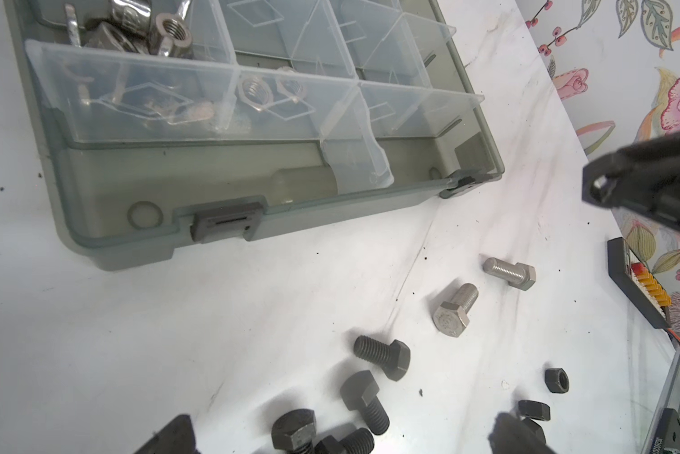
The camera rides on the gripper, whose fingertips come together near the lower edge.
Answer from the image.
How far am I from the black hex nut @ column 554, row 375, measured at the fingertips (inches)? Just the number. 11.5
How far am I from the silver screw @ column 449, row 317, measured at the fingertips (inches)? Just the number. 6.2
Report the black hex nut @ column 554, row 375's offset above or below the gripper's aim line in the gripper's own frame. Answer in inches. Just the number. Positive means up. -5.5
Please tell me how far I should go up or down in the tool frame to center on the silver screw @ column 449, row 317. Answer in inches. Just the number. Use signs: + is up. -2.0
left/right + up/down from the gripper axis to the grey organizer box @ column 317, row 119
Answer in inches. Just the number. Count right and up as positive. -0.6, 3.0
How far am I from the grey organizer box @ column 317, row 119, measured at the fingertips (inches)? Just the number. 6.9
